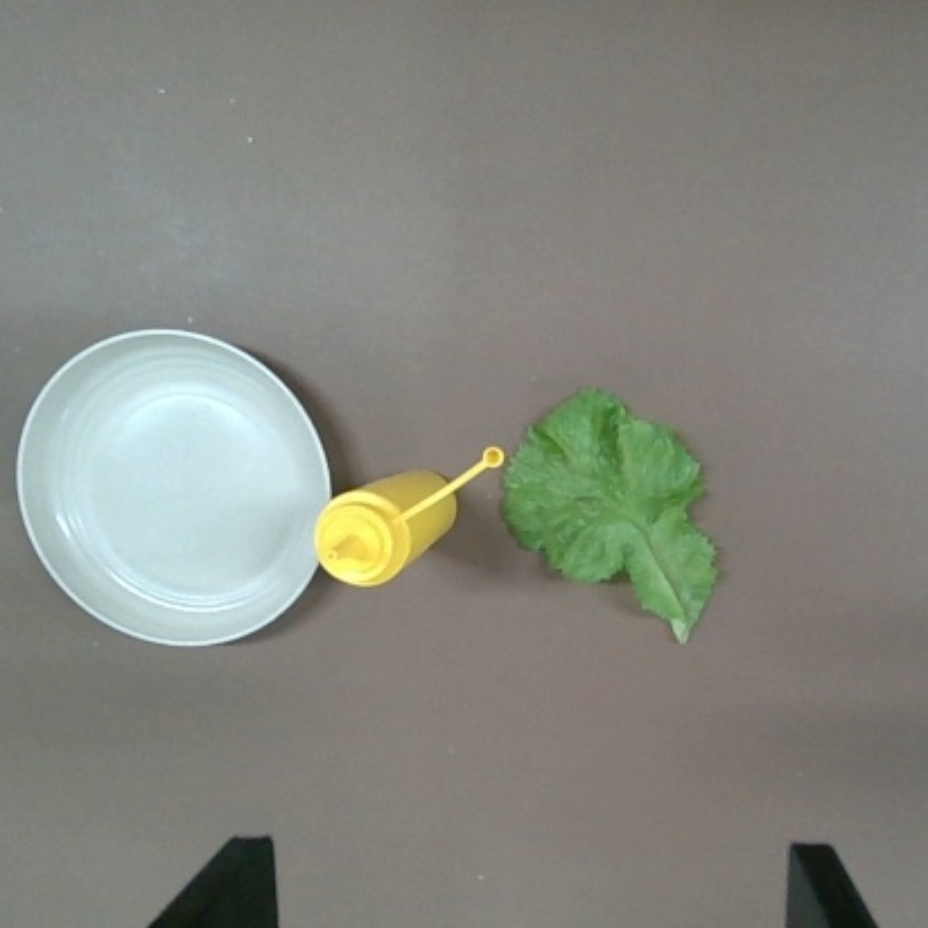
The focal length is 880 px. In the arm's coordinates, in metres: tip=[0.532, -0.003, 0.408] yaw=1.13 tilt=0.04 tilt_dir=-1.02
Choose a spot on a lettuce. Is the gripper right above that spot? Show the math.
Lettuce: at (613, 509)
Where the gripper would land: (587, 549)
Offset right in the picture ≈ 0.015 m
Offset up in the picture ≈ 0.024 m
Picture right, in the arm's axes = (cos(yaw), sin(yaw)) = (cos(1.13), sin(1.13)) = (0.427, 0.904)
Picture up, in the arm's axes = (-sin(yaw), cos(yaw)) = (-0.904, 0.427)
Move = offset right * picture right + offset up * picture up = 0.015 * (0.427, 0.904) + 0.024 * (-0.904, 0.427) = (-0.015, 0.024) m
Target = tip + move = (0.532, -0.003) + (-0.015, 0.024) = (0.517, 0.021) m
Length of the move = sqrt((-0.015)^2 + 0.024^2) = 0.028 m
Lined up (within 0.02 m)? 0.028 >= 0.02, so no
